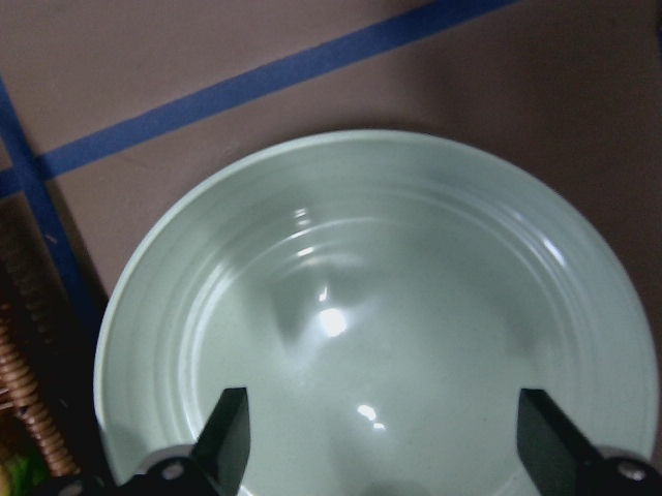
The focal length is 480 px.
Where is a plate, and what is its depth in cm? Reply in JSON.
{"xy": [385, 281], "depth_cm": 18.3}
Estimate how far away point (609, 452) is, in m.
0.103
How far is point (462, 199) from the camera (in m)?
0.168
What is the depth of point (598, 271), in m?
0.161
